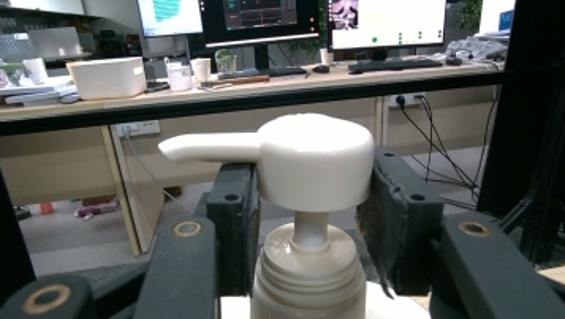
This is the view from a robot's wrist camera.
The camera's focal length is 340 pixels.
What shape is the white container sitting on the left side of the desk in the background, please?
Roughly rectangular, like a box
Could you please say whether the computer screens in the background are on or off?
Switched on
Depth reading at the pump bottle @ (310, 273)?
0.09m.
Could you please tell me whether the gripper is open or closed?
The gripper is partly open, with its jaws on either side of the white pump head.
